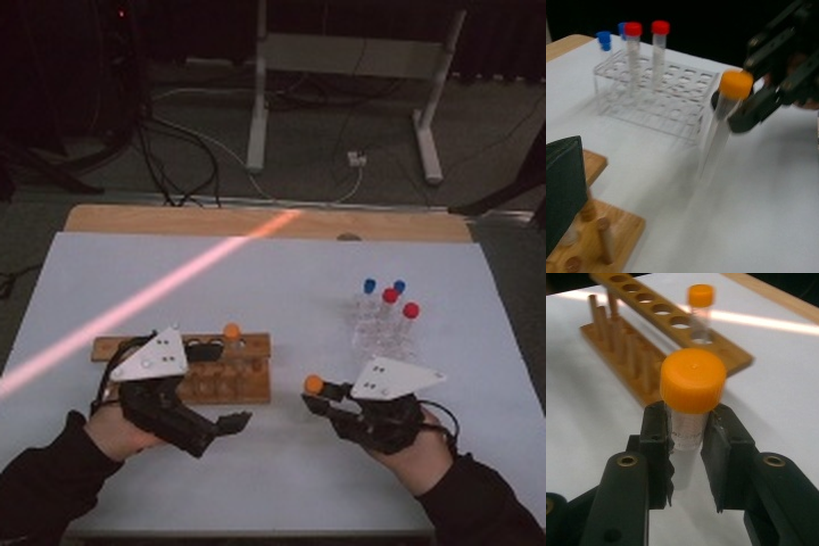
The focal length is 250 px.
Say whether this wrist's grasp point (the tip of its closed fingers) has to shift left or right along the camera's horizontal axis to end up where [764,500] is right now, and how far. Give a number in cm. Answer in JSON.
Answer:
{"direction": "right", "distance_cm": 2.1}

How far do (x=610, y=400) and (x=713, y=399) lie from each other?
0.738 ft

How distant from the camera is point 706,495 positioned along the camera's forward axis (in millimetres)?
213

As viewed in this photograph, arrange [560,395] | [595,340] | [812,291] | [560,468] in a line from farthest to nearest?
[812,291]
[595,340]
[560,395]
[560,468]

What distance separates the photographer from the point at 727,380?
0.314 m

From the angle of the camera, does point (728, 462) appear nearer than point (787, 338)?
Yes

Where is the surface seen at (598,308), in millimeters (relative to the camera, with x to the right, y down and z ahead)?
(-94, -113, 269)

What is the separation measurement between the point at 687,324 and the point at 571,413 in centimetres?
15.2

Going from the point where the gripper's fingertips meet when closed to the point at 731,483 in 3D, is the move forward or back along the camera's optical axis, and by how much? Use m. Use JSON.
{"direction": "back", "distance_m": 0.033}

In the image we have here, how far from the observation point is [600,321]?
11.71 inches

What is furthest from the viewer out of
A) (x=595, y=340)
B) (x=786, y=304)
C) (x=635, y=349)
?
(x=786, y=304)

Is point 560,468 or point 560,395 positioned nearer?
point 560,468

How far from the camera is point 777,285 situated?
141.8cm

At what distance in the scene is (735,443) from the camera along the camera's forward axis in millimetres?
74

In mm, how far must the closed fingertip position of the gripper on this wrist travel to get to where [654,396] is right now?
155

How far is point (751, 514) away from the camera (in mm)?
78

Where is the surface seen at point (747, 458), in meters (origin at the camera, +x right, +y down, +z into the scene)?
(0.019, 0.015, 0.076)

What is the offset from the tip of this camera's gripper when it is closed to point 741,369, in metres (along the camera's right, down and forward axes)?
(0.047, -0.039, 0.089)

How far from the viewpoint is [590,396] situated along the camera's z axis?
276mm

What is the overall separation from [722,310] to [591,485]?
0.355 m

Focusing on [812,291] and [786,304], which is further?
[812,291]

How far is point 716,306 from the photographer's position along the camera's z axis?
44.0 centimetres

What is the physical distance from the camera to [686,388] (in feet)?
0.203

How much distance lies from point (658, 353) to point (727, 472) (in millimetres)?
258

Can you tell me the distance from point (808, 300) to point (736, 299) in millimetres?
1204

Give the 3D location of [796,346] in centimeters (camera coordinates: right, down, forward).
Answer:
(16.5, -9.2, 37.4)

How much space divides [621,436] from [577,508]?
0.186m
